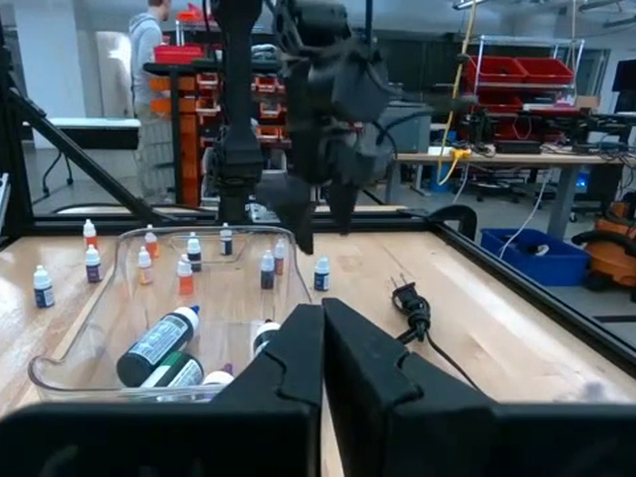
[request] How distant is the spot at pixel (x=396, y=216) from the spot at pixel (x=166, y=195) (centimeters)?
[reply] Approx. 214.8 centimeters.
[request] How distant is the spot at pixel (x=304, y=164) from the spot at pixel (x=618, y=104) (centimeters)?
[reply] Approx. 451.3 centimeters.
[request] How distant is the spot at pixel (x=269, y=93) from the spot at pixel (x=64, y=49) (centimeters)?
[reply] Approx. 304.9 centimeters.
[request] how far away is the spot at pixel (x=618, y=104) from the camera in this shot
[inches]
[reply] Approx. 156.4 inches.
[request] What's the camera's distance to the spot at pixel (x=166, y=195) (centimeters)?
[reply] Approx. 263.9 centimeters.
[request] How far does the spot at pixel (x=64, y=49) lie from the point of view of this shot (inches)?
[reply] Approx. 155.3 inches.
